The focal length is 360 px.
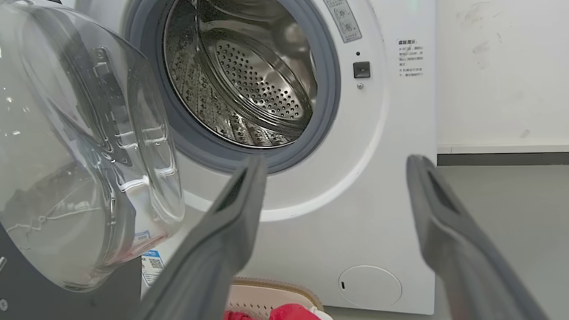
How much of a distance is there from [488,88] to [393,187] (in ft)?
2.155

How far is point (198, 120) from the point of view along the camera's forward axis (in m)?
0.687

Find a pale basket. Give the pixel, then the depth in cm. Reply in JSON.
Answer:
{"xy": [263, 292], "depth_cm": 62.3}

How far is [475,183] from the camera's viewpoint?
39.27 inches

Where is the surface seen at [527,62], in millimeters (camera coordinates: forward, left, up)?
(886, -661, 267)

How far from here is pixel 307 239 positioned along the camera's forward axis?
0.619 meters

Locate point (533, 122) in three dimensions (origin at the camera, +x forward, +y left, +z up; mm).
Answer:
(953, -727, 109)

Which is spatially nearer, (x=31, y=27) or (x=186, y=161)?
(x=31, y=27)

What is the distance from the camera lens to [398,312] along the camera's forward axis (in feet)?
2.130

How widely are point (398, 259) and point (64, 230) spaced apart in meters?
0.474

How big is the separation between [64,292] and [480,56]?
1025 millimetres

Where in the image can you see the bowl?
(65, 135)

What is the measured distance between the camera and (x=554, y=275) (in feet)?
2.201

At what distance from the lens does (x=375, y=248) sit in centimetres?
58.5

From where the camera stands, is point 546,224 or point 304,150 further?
point 546,224

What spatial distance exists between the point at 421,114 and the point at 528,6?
0.675 m

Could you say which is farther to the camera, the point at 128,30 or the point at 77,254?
the point at 128,30

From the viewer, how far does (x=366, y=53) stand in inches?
17.82

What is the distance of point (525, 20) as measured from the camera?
2.762ft
